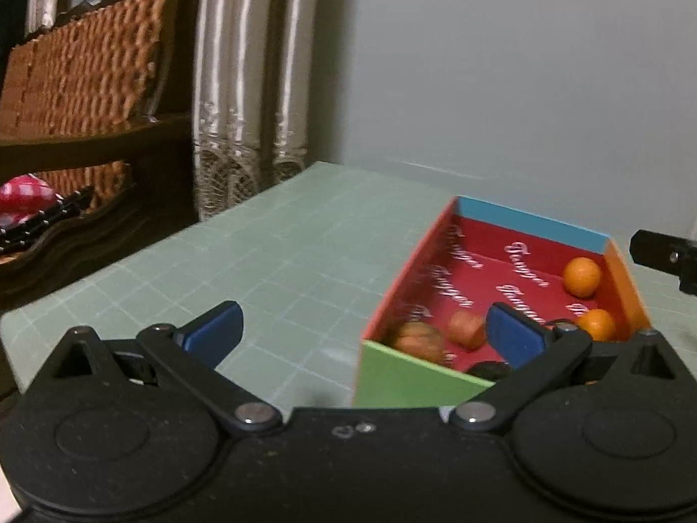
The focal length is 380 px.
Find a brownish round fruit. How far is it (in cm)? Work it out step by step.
Location: (419, 340)
Opposite edges: (398, 333), (444, 349)
Size in the image = √((444 − 398)² + (349 − 333)²) = 49 px
Real size ≈ 2.7 cm
Depth = focal length × real size / size in the image = 380 × 2.7 / 49 = 20.9 cm
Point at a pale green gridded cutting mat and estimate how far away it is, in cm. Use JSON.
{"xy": [255, 277], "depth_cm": 29.7}
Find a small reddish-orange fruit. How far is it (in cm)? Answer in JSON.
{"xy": [466, 329], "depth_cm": 24.2}
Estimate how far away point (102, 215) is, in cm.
55.4
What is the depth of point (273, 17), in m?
0.519
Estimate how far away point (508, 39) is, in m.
0.491
